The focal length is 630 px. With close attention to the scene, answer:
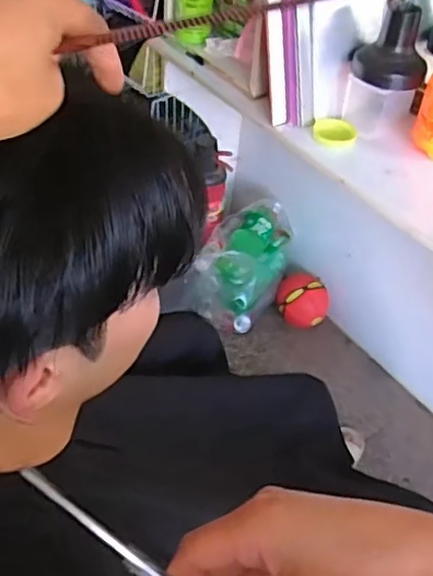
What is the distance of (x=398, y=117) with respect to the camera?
4.385 ft

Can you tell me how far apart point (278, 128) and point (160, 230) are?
3.355 feet

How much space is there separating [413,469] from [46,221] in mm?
1473

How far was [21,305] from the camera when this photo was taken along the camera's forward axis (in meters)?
0.288

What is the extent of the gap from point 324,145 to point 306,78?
0.502 feet

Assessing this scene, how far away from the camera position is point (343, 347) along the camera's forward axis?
1.853 m

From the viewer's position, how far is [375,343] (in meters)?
1.814

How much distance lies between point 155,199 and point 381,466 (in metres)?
1.401

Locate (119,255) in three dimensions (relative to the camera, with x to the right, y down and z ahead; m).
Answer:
(-0.050, -0.017, 0.323)

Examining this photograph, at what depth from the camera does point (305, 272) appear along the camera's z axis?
1.872m

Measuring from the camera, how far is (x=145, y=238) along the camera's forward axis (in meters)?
0.335

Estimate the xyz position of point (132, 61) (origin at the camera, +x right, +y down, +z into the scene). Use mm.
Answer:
(-227, -614, 1670)

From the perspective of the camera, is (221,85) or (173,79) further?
(173,79)

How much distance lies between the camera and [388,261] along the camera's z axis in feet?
5.439

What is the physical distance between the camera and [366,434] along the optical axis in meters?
1.624

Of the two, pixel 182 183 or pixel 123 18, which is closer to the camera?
pixel 182 183

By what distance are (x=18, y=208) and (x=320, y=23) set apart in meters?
1.122

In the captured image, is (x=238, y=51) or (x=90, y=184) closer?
(x=90, y=184)

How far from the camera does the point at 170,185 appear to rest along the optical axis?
1.121 ft

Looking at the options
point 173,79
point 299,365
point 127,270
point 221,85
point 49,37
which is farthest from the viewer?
point 173,79

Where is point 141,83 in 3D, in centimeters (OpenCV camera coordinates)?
(-20.5, -56.0, 168.8)

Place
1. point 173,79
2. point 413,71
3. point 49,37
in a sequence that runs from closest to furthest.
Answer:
1. point 49,37
2. point 413,71
3. point 173,79

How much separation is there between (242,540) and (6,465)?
0.198 metres
